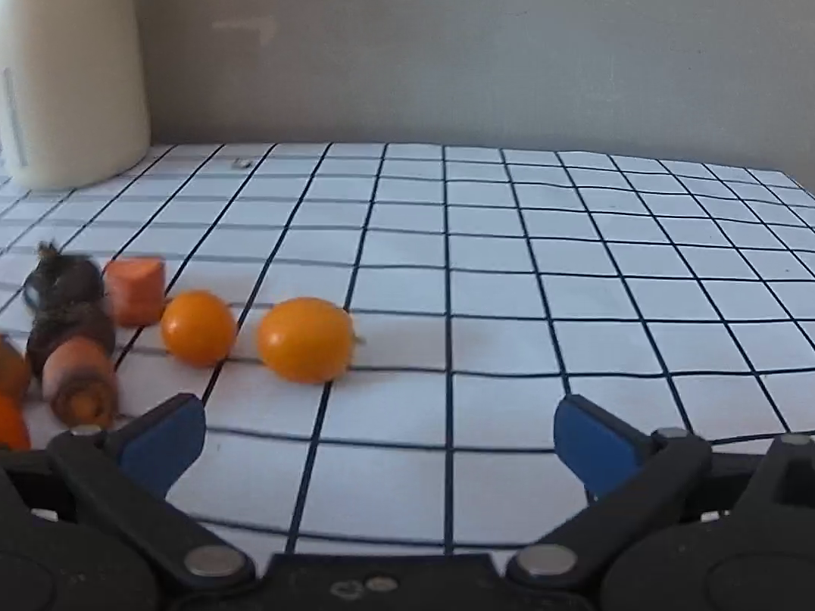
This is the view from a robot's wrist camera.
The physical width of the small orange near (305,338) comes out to 4 centimetres.
